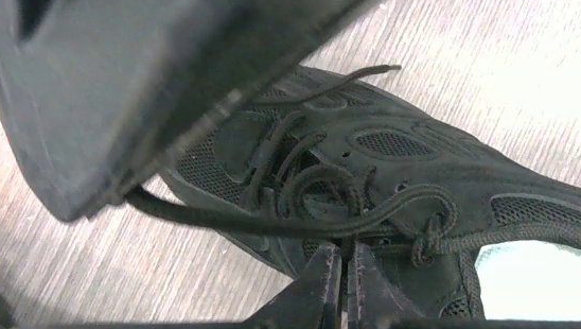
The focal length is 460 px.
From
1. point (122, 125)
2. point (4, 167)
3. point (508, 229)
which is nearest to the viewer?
point (122, 125)

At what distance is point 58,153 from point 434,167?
4.54 inches

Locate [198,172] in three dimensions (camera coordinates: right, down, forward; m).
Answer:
(-0.038, 0.004, 0.202)

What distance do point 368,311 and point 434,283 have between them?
64mm

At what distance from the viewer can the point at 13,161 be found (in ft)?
1.050

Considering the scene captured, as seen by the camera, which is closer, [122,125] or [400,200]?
[122,125]

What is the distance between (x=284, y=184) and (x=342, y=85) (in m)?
0.060

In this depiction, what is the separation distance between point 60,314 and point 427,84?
0.254 m

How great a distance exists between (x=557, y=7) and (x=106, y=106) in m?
0.247

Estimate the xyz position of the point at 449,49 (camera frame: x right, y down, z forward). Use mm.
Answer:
(87, -63, 245)

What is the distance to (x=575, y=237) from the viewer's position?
13.2 cm

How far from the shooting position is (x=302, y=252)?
0.179m

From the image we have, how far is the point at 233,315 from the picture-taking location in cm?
25.4

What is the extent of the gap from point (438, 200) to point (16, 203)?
0.279m

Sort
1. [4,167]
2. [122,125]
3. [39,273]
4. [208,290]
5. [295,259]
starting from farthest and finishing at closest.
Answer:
[4,167] → [39,273] → [208,290] → [295,259] → [122,125]

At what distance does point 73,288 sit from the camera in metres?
0.288

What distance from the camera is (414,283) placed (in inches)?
5.63

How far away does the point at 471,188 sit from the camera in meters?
0.143

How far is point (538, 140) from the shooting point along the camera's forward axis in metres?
0.221

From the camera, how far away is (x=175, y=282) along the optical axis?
26.8 centimetres

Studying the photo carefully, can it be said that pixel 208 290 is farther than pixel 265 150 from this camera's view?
Yes

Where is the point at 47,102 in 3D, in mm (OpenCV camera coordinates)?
(-35, -9, 72)

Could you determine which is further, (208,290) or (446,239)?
(208,290)
